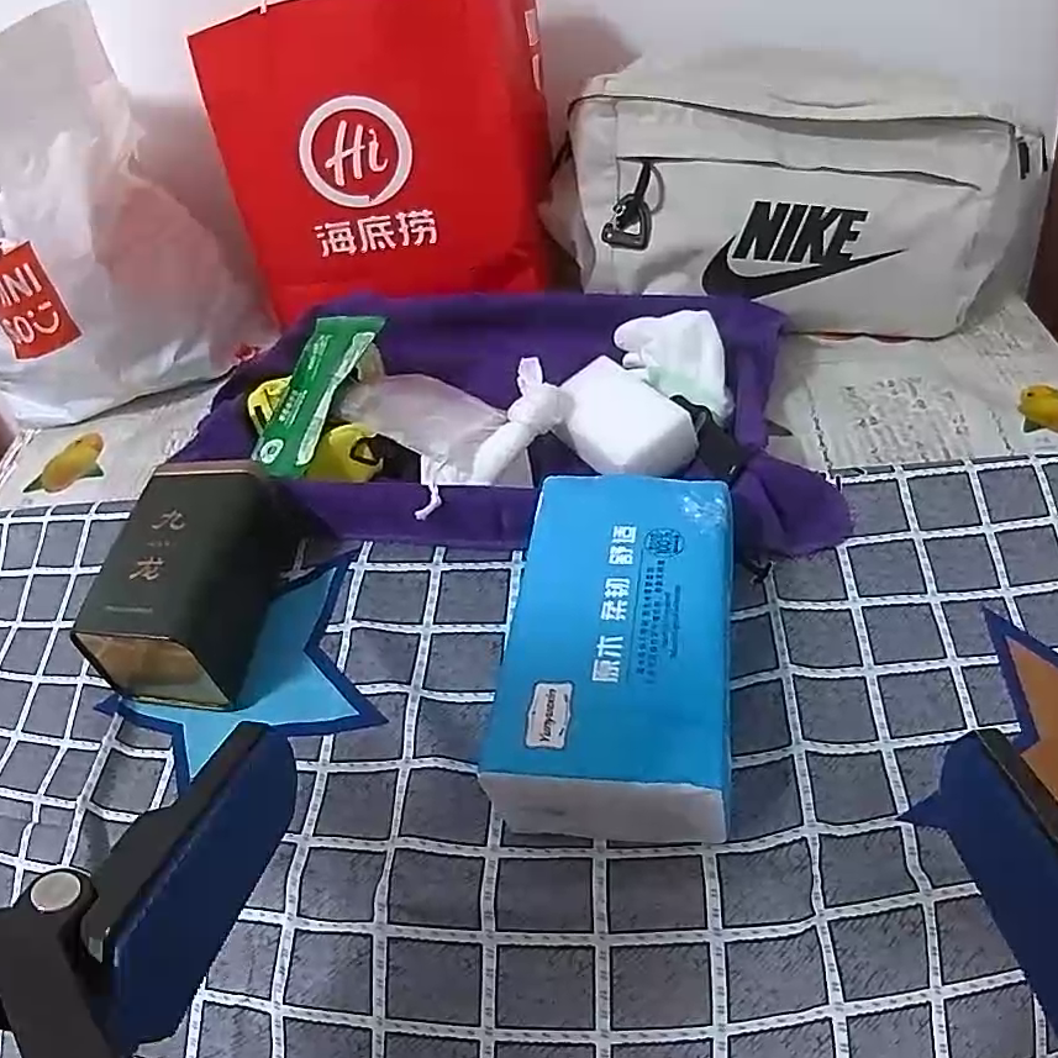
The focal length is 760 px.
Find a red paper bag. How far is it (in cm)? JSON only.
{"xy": [380, 121], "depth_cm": 45.0}
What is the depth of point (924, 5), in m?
0.52
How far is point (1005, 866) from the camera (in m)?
0.08
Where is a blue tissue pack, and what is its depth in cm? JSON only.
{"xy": [606, 728], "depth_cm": 26.3}
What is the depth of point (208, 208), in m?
0.60
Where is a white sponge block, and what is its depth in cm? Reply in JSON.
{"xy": [620, 427], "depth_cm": 40.7}
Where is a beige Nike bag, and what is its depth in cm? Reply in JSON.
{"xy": [840, 194], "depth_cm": 48.1}
